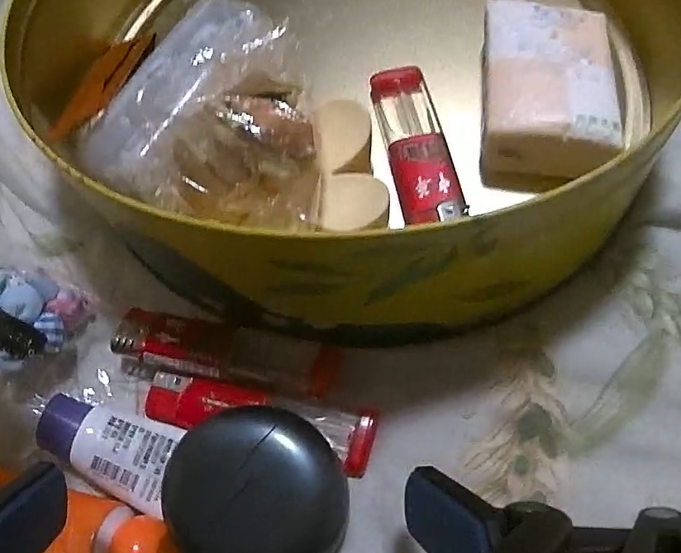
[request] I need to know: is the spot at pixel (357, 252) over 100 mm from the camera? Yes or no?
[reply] yes
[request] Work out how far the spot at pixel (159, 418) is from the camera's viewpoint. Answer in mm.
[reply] Approximately 205 mm.
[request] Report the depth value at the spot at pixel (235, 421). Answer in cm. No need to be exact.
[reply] Somewhere near 18 cm.
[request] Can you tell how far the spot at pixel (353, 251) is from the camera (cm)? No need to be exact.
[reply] The depth is 16 cm.
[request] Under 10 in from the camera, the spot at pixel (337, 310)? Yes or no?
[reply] yes
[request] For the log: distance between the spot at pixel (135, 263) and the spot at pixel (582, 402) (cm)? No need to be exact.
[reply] Around 18 cm.
